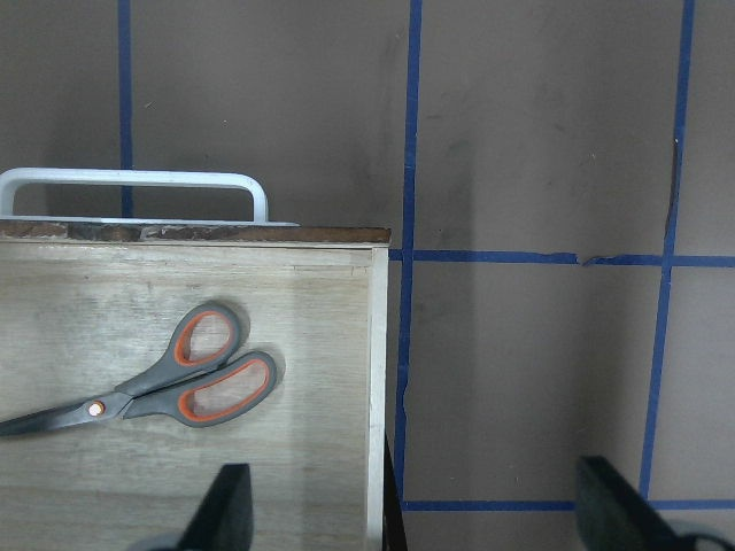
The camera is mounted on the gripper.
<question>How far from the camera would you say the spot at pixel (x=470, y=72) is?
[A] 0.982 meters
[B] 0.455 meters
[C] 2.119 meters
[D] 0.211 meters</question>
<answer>[B]</answer>
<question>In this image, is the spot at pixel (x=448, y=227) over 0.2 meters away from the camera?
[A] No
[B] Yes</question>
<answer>[B]</answer>
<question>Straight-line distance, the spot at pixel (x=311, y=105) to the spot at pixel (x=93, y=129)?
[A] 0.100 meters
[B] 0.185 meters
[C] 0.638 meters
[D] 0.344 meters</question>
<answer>[B]</answer>
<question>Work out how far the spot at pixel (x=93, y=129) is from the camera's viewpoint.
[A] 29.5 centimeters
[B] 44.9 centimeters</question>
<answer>[B]</answer>
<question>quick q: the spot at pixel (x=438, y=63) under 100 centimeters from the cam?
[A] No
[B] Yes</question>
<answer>[B]</answer>
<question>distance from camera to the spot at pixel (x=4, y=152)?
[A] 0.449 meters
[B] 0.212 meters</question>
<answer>[A]</answer>
